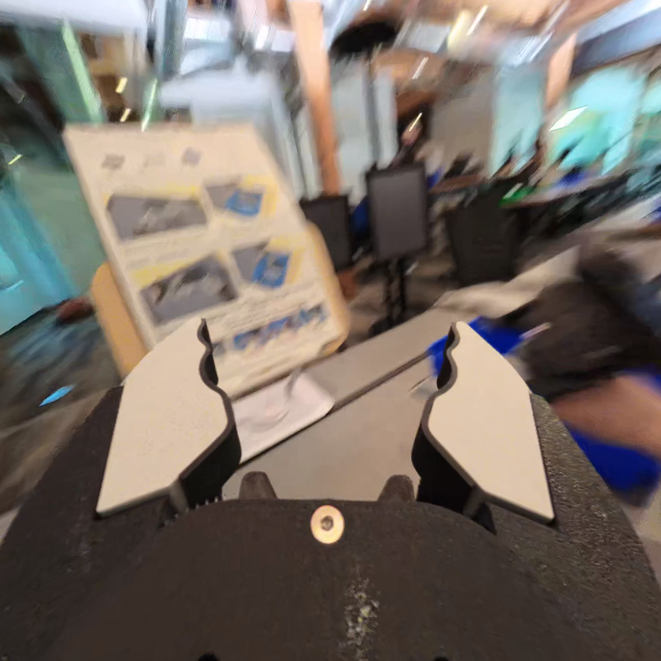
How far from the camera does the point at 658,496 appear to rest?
1.024 feet

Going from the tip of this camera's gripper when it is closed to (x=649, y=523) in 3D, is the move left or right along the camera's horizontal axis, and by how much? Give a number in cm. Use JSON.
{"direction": "right", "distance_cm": 33.5}

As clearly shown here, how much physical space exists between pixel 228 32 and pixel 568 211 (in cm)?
523.7

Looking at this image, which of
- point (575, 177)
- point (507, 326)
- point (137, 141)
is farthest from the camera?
point (575, 177)

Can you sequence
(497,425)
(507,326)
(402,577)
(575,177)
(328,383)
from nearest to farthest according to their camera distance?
(402,577) < (497,425) < (507,326) < (328,383) < (575,177)

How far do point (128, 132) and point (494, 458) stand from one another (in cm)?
61.6

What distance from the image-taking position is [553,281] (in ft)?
0.723

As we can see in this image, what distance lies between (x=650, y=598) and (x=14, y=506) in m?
2.307

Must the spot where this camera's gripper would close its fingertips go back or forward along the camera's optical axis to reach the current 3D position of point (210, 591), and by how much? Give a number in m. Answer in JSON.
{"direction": "back", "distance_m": 0.103}

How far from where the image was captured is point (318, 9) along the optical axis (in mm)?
2438

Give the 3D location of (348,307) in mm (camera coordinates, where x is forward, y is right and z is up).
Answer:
(3247, 216, 268)

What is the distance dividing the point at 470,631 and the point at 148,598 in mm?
47

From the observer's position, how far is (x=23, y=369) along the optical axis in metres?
3.343

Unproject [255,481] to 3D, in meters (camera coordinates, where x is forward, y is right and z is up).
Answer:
(0.060, -0.016, -0.033)

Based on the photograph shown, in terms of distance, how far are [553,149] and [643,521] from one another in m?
6.366

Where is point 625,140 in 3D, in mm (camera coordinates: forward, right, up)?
(4443, 4718, 3047)

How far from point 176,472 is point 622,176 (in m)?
6.803

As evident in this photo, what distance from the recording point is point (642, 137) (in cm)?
435.5

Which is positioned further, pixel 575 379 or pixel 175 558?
pixel 575 379

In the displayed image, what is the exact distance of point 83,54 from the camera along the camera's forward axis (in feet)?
9.433

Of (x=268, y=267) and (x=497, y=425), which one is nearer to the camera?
(x=497, y=425)

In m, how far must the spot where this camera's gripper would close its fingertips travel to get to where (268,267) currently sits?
0.343

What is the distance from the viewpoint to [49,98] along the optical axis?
11.712ft

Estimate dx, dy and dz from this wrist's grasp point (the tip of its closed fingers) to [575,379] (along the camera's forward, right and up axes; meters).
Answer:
(0.052, 0.174, -0.042)

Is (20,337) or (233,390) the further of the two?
(20,337)

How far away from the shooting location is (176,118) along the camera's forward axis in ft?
10.999

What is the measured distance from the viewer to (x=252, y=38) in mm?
2471
